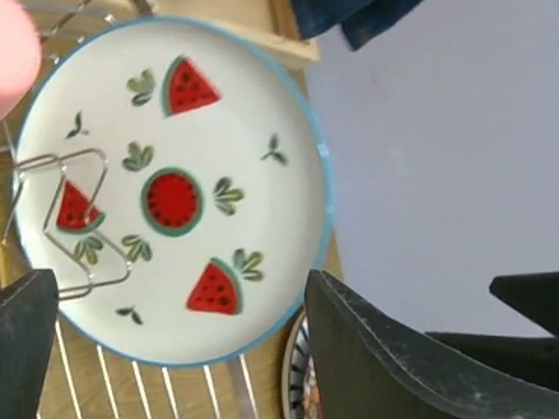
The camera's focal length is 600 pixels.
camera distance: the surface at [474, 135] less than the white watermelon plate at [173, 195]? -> no
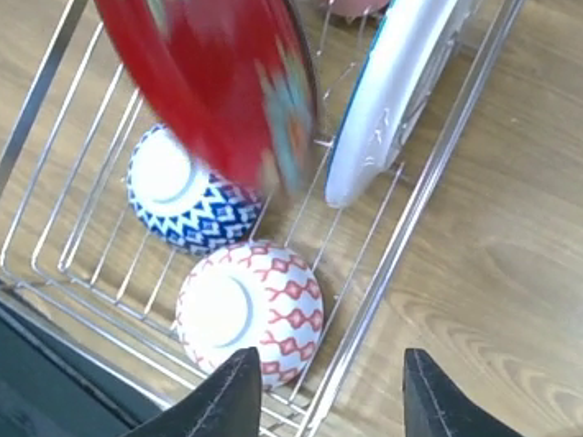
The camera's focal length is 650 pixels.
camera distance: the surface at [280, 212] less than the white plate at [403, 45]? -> no
